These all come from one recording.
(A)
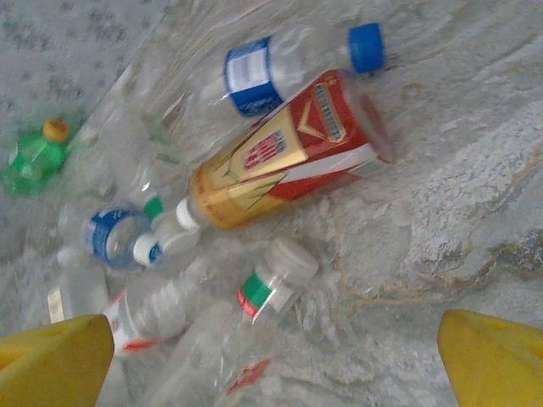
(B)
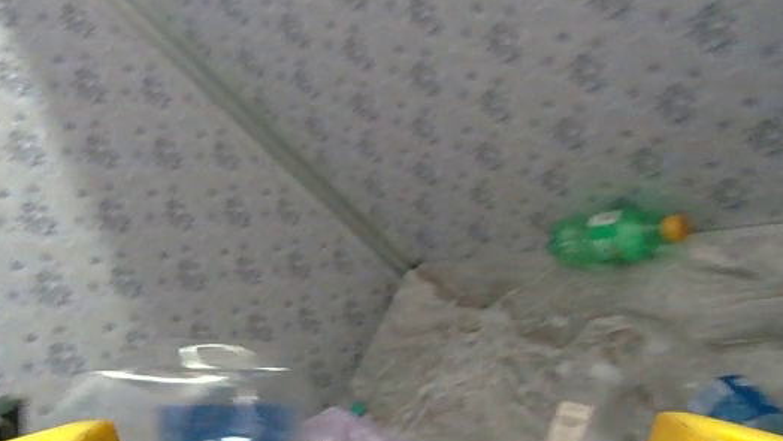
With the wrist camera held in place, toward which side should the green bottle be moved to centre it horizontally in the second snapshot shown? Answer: left
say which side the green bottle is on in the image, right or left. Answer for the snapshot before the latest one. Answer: left
